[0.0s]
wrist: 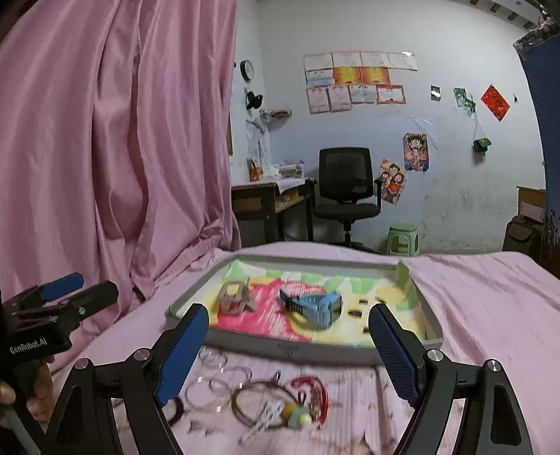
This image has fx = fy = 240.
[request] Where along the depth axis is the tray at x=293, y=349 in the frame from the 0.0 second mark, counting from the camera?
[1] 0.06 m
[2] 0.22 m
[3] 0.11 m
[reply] [2]
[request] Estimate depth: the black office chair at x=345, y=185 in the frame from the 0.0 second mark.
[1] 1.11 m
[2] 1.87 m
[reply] [2]
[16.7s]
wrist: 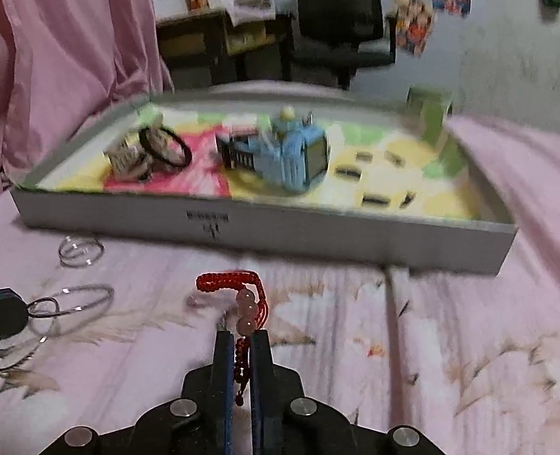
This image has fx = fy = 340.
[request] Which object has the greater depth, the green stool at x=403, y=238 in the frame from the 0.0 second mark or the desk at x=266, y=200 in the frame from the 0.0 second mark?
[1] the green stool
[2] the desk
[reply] [1]
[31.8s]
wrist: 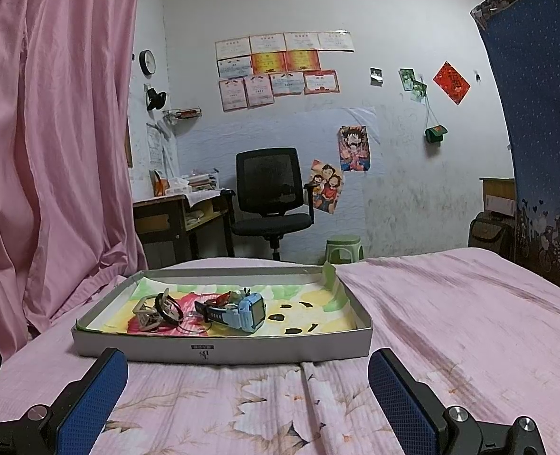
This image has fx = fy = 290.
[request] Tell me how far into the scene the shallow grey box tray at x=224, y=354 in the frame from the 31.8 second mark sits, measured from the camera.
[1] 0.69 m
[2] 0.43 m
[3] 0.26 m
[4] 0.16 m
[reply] [3]
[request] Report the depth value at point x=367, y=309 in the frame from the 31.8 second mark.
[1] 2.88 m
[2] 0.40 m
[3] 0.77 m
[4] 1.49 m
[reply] [2]
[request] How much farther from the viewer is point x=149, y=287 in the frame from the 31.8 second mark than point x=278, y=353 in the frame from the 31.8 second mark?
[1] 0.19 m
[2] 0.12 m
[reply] [1]
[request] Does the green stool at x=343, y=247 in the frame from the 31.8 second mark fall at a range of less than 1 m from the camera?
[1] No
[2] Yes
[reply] [1]
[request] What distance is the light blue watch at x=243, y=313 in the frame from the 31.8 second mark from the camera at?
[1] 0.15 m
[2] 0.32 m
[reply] [2]
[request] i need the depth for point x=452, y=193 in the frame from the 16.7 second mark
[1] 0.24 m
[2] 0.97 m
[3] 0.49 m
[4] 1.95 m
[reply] [1]
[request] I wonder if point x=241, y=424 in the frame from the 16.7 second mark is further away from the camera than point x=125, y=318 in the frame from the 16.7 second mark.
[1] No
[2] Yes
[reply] [1]
